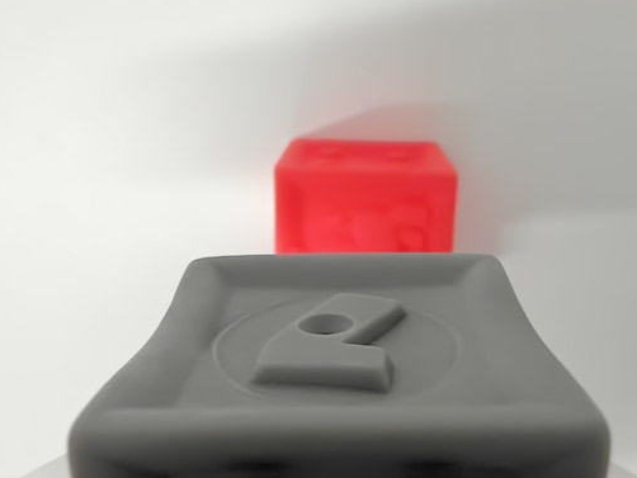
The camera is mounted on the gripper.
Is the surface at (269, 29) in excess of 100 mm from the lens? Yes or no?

Yes

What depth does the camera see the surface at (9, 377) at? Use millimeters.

270 mm, roughly.

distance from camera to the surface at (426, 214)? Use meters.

The surface at (426, 214) sits about 0.188 m away.

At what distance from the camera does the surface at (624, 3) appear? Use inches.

I'd estimate 8.6 in.

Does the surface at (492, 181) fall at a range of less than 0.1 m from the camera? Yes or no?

No

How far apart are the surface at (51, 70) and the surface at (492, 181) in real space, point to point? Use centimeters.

16.4 cm or so.

